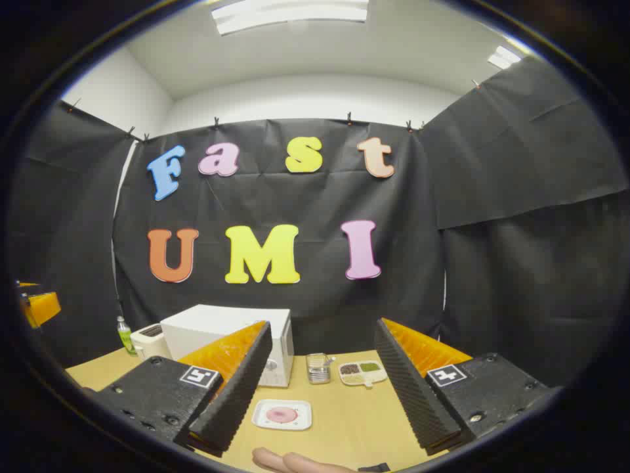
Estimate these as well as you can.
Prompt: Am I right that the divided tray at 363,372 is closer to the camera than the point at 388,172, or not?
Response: Yes

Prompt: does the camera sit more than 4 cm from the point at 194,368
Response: Yes

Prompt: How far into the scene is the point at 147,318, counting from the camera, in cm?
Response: Somewhere near 74.3 cm.

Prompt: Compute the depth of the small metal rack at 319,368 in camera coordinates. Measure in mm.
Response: Maybe 562 mm.

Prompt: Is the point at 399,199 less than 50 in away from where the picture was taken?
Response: Yes

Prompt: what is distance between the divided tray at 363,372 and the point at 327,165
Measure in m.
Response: Best guess: 1.056 m.

